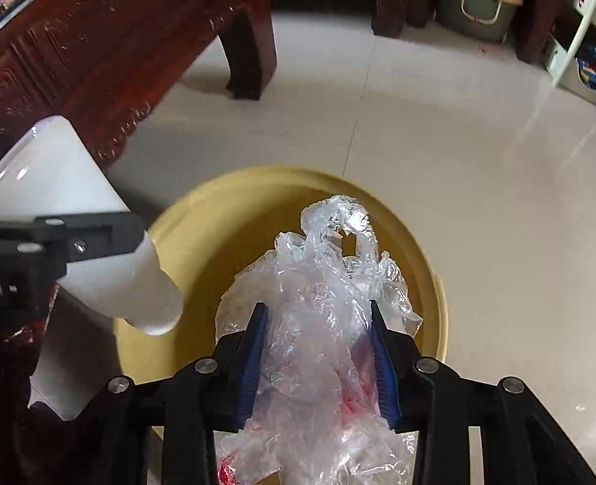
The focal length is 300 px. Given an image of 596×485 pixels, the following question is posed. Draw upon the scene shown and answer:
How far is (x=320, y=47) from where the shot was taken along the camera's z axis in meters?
0.790

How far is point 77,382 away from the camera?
47.1 cm

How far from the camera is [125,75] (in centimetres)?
29.2

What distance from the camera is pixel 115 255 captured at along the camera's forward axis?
0.107 m

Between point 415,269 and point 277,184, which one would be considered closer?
point 415,269

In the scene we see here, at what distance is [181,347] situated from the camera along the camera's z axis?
1.057ft

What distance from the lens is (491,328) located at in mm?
448

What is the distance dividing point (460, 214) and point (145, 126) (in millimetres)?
825

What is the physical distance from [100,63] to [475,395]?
0.433 meters

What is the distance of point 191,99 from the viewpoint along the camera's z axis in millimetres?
736

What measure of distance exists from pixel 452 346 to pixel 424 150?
16.60 inches

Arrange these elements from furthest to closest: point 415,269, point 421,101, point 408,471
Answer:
point 421,101 > point 415,269 > point 408,471

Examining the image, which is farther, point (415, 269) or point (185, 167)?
point (185, 167)

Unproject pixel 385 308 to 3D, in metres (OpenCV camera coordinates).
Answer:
(0.034, 0.026, 0.109)

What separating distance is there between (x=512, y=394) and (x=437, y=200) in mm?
564

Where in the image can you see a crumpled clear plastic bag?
[329, 347]

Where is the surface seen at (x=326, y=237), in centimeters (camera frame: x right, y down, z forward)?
(1.2, -0.2, 12.0)

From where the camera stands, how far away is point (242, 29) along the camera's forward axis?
50.9 cm
